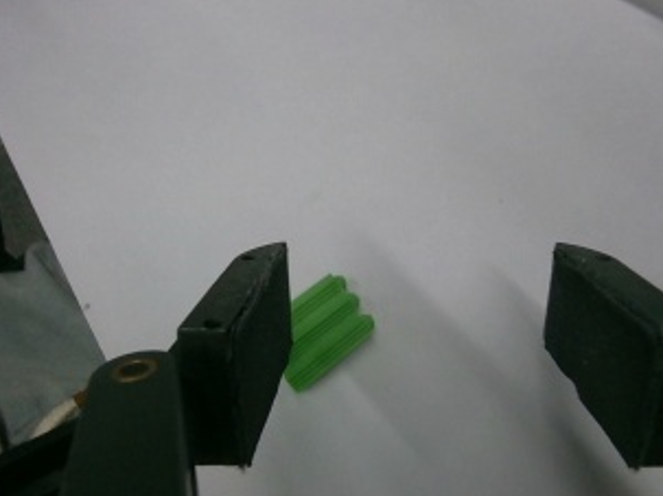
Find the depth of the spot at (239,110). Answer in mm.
163 millimeters.
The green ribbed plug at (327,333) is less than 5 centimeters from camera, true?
No.
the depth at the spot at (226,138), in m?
It's roughly 0.159 meters from the lens.
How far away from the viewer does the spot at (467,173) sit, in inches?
Roughly 5.3 inches.
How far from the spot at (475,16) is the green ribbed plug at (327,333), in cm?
Roughly 12.1 centimeters.
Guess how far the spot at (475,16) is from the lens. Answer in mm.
Maybe 160 millimeters.
